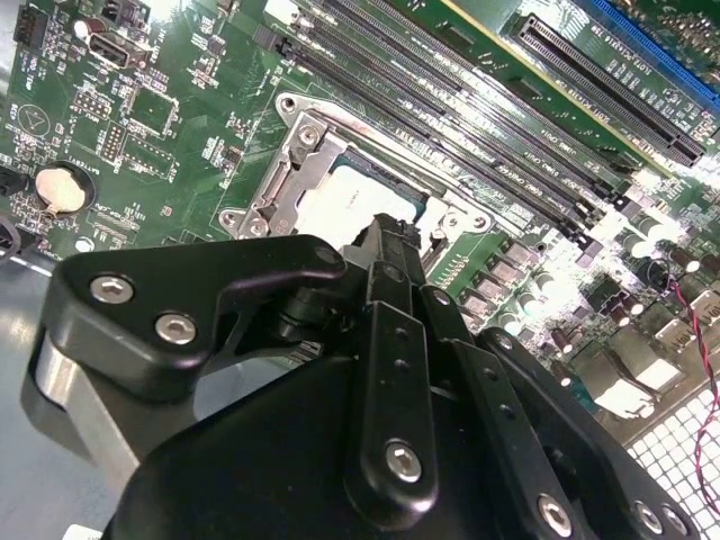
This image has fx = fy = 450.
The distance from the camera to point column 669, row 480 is 18.8 centimetres.
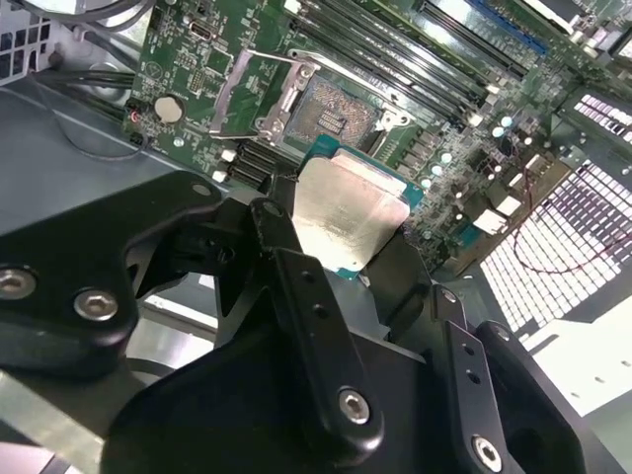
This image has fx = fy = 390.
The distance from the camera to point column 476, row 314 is 29.4 centimetres.
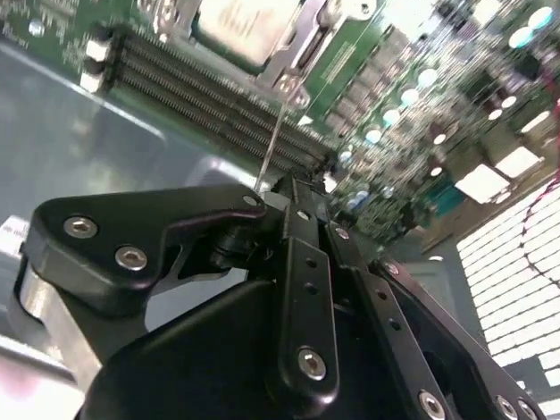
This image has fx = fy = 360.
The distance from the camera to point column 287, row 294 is 7.7 centimetres.
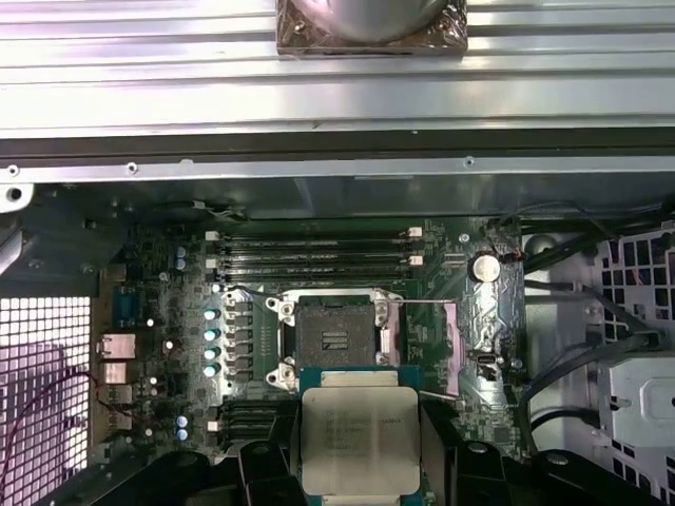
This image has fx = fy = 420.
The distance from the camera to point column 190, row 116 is 34.3 centimetres.
